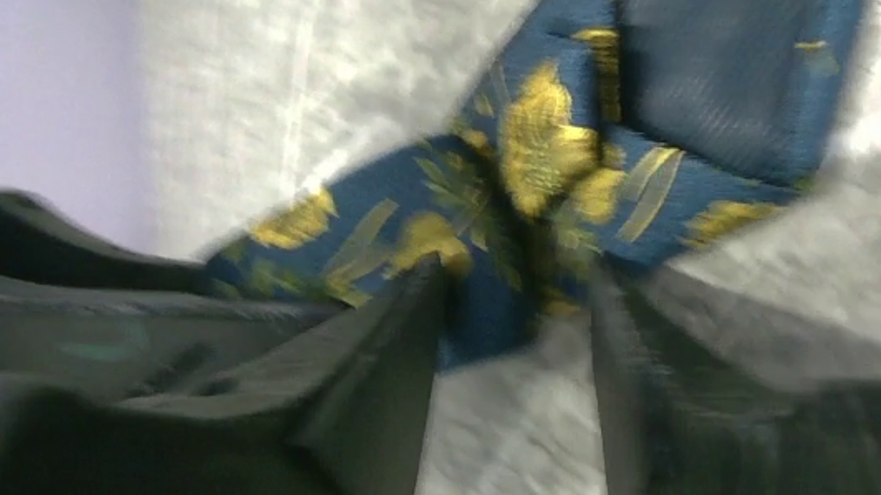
Input: What side-to-side motion aligns the claw with the fabric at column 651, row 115? (Unit: centimetres) Leave out the unit. Positive means left.
Output: -2.8
Input: how far forward along the gripper's axis is the fabric relative to the finger tips
(Unit: centimetres) Leave out the unit.
Output: 1.5
